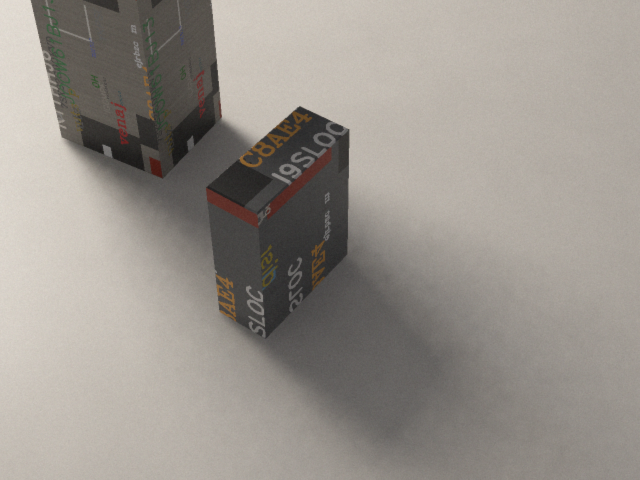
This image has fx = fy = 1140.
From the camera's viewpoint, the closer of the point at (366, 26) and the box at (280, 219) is the box at (280, 219).
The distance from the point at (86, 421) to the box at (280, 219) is 13.2 centimetres.
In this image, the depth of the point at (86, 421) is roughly 53.6 centimetres.
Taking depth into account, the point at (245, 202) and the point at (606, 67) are 31.1 centimetres apart.
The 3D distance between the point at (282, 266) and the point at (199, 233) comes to 8.7 centimetres.
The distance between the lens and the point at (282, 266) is 54.8 centimetres.
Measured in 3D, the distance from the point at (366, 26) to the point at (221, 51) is 9.7 centimetres.
